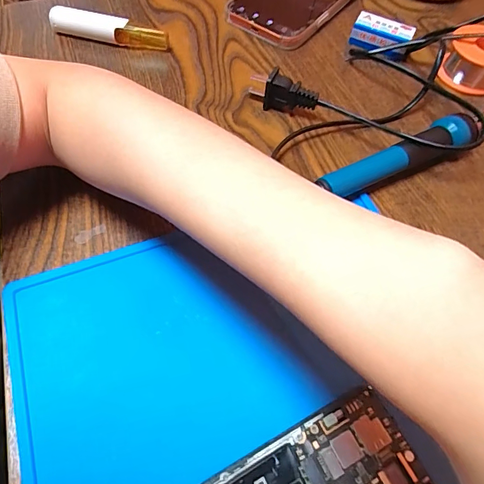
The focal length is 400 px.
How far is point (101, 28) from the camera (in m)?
0.340
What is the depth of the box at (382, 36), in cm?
35.0
